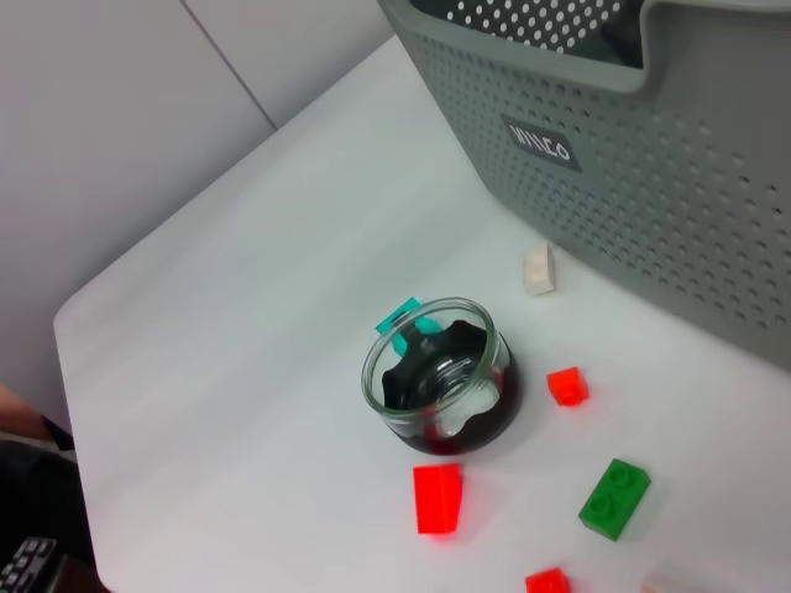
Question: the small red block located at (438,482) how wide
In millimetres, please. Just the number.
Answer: 22

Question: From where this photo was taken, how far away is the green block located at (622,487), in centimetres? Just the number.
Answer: 32.5

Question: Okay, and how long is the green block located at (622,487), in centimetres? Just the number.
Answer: 3.3

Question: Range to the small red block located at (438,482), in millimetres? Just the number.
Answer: 360

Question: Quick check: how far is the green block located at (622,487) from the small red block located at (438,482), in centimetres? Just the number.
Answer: 8.6

